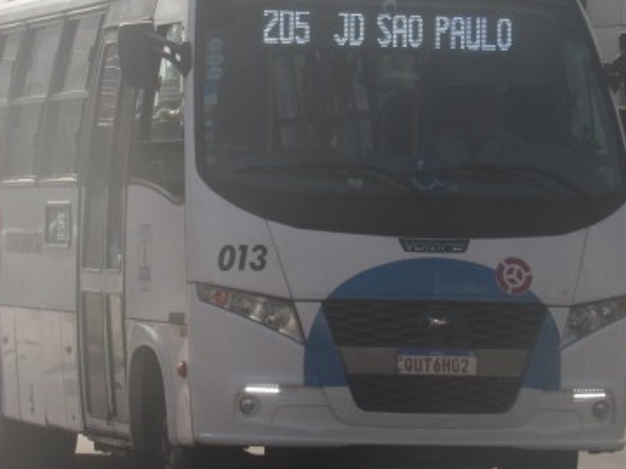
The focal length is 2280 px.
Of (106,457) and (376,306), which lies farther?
(106,457)

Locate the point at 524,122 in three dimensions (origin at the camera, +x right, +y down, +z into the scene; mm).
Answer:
(1067, -567, 11498)

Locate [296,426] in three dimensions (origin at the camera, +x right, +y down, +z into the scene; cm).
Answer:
(-8, 93, 1099)

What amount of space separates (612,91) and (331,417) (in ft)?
8.05

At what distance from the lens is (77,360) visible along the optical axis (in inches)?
516

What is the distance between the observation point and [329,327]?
11.0 meters

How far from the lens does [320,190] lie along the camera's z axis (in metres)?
11.1

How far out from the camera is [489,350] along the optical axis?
11125 millimetres

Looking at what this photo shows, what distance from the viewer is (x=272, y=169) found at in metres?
11.2

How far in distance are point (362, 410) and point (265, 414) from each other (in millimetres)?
471

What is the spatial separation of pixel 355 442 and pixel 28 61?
463 centimetres

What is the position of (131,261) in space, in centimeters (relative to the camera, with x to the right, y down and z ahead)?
(-97, 14, 1217)

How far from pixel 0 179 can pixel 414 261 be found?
4549mm

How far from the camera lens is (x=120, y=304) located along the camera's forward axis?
12314 mm

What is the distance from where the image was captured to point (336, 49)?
37.7 feet

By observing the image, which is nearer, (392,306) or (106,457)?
(392,306)

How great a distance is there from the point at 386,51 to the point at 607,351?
1.88 meters

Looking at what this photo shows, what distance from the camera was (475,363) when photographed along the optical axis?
11.1 m

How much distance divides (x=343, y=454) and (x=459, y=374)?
71 cm

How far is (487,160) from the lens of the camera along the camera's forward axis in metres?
11.4
